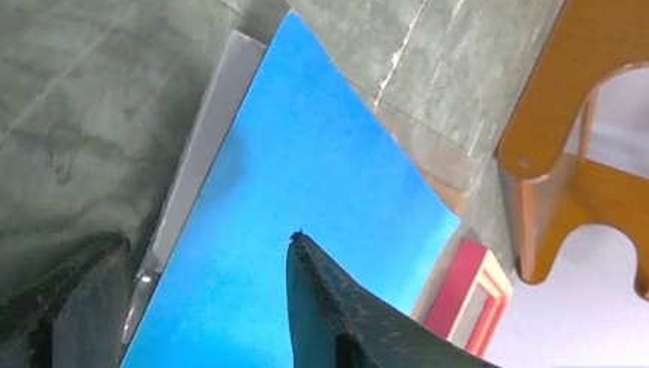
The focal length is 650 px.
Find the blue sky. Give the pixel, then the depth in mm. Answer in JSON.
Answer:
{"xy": [297, 147], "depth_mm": 204}

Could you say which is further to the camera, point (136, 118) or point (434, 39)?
point (434, 39)

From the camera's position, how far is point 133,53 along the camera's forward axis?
0.423 ft

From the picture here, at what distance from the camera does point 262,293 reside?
22.3cm

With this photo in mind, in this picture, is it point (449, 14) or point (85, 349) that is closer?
point (85, 349)

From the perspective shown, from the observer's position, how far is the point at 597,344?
3.357 ft

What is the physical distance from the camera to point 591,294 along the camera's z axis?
1.04 metres

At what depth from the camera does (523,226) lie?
0.65m

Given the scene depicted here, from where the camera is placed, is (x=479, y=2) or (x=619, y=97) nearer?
(x=479, y=2)

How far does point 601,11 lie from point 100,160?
1.533 ft

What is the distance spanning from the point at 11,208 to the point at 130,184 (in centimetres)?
3.2

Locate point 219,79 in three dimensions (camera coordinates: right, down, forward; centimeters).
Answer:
(-2.6, -2.6, 15.9)

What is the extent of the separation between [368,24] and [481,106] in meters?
0.20

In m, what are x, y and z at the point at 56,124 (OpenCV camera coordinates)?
(-0.051, -0.011, 0.118)

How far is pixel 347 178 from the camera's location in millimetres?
250

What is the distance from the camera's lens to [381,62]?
0.24 m

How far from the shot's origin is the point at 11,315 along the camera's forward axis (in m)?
0.09

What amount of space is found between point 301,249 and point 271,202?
0.08 m
